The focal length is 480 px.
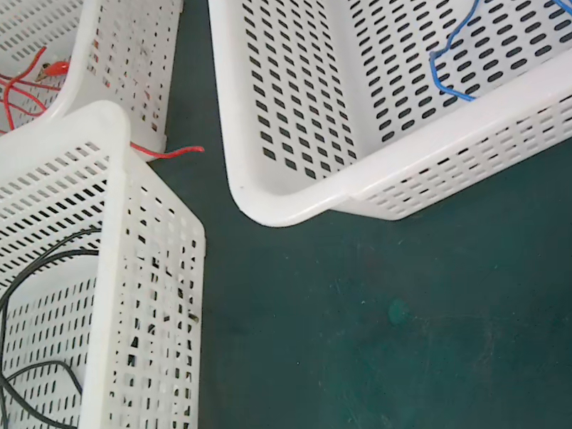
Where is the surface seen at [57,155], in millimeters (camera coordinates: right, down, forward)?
(-151, -35, 392)

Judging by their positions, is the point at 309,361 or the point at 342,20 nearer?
the point at 309,361

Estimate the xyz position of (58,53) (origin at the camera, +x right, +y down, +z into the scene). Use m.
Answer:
(-0.250, -0.169, 0.671)

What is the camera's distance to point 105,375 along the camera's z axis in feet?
0.845

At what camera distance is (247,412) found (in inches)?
12.88

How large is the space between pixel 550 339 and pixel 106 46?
37.9 centimetres

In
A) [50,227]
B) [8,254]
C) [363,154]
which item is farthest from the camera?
[8,254]

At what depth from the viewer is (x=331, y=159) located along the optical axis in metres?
0.303

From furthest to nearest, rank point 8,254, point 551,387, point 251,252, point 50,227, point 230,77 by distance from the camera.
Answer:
point 8,254 > point 50,227 > point 251,252 > point 230,77 > point 551,387

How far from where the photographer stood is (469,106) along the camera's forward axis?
0.593 ft

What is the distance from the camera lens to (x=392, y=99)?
1.110ft

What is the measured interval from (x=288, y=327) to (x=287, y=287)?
0.028 metres

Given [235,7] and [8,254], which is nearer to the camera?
[235,7]

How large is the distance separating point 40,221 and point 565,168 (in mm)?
404

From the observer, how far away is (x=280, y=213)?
0.733 ft

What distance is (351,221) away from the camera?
33.1cm

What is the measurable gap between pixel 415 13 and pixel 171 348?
0.275m

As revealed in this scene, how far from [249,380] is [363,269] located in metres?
0.108

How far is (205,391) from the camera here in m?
0.357

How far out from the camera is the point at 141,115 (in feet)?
1.508

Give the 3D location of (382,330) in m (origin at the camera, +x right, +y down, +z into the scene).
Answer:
(0.060, 0.067, 0.286)

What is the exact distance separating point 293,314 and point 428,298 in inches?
3.93

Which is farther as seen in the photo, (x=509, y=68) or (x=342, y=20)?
(x=342, y=20)
